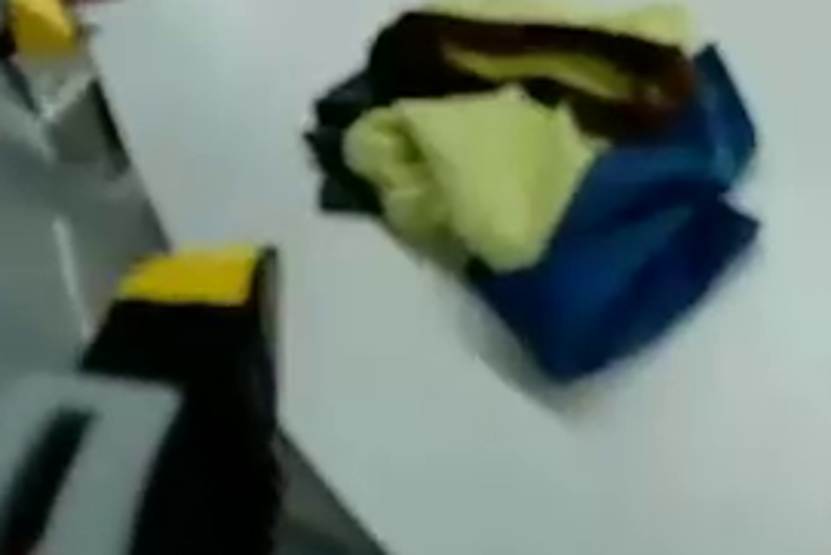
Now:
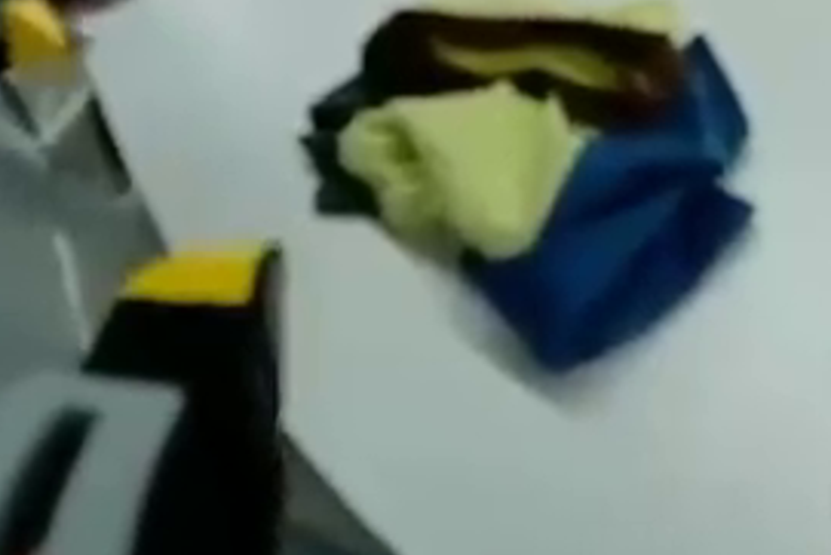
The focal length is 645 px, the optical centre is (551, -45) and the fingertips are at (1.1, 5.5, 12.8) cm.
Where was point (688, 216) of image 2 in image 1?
[695, 231]
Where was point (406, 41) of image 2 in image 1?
[414, 41]
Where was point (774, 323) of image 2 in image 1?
[778, 335]
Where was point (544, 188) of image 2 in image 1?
[551, 200]
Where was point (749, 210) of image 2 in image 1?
[756, 225]
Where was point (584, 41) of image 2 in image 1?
[595, 48]
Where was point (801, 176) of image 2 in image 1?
[809, 188]
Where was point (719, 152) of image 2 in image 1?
[727, 167]
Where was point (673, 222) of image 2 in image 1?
[679, 237]
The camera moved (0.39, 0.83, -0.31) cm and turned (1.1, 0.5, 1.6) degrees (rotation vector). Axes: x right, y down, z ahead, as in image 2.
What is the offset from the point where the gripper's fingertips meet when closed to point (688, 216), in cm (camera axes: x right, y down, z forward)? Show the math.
Same point in image 1: (695, 231)
Lens distortion: too large to triangulate
Depth: about 22.8 cm
Right of the camera: about 5.2 cm
Down from the camera: about 9.9 cm
Offset = (right, down, depth) - fingertips = (5.2, 9.9, 22.8) - (1.1, 5.5, 12.8) = (4.1, 4.4, 10.0) cm
Between the fingers? no
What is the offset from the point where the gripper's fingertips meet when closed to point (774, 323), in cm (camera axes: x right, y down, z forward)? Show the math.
Same point in image 1: (778, 335)
Lens distortion: too large to triangulate
Depth: about 19.7 cm
Right of the camera: about 8.1 cm
Down from the camera: about 13.4 cm
Offset = (right, down, depth) - fingertips = (8.1, 13.4, 19.7) - (1.1, 5.5, 12.8) = (7.0, 7.9, 6.9) cm
Between the fingers? no
